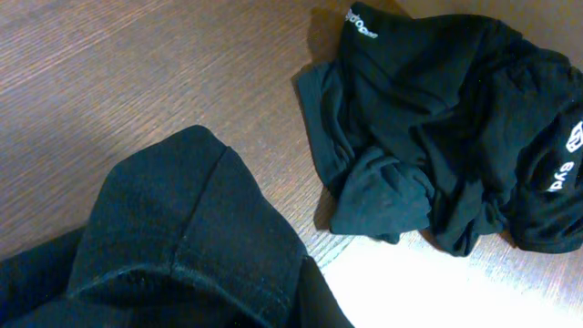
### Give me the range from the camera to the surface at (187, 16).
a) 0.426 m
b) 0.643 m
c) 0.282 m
c)

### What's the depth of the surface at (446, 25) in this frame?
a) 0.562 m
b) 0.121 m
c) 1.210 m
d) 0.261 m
d)

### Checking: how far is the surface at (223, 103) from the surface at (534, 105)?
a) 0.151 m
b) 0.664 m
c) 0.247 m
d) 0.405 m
c)

